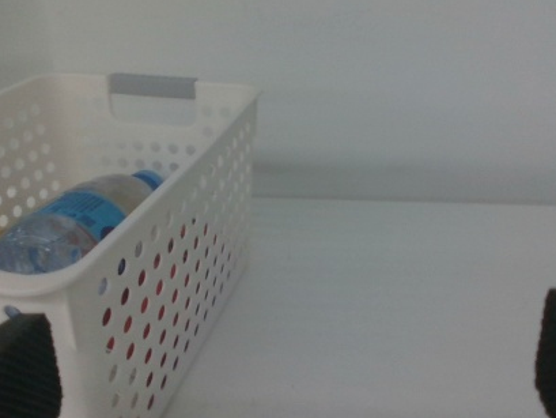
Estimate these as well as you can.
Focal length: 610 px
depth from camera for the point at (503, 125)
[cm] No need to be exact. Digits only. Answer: 60
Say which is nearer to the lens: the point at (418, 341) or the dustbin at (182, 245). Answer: dustbin at (182, 245)
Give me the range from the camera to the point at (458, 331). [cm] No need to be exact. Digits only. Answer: 42
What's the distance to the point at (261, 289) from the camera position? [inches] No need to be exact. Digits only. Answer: 18
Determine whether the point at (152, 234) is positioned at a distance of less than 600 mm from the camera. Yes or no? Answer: yes
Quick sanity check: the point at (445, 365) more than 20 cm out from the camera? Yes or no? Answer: yes
